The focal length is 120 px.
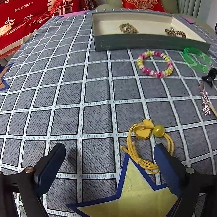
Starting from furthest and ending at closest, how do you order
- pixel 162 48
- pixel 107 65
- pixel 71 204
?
pixel 162 48, pixel 107 65, pixel 71 204

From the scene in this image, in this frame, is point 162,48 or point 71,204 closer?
point 71,204

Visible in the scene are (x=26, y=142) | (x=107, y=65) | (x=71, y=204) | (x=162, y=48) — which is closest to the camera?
(x=71, y=204)

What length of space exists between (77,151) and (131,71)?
13.5 centimetres

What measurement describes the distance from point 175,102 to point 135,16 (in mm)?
337

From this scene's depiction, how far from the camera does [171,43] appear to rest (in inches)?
8.15

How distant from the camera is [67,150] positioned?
4.78 inches

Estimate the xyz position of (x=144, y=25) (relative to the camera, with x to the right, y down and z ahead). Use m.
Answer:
(0.106, -0.248, 0.298)

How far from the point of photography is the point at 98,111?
0.146 meters

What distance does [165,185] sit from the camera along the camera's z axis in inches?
3.78

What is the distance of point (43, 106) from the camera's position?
15.4cm

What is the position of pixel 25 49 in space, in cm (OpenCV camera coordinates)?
(-23.3, -16.7, 26.2)

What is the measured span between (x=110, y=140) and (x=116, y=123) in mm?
21

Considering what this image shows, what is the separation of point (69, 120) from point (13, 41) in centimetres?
123.6

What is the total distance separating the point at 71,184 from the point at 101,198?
0.104ft

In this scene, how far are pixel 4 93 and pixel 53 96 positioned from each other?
0.122m

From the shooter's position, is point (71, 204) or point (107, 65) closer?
point (71, 204)

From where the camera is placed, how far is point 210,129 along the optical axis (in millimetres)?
123

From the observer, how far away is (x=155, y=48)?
22.0 cm

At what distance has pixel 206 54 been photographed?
22.7 cm

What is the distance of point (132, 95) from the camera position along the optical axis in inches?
6.19

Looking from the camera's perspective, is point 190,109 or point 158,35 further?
point 158,35

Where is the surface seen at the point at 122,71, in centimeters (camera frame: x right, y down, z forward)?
(2.1, -5.7, 18.3)
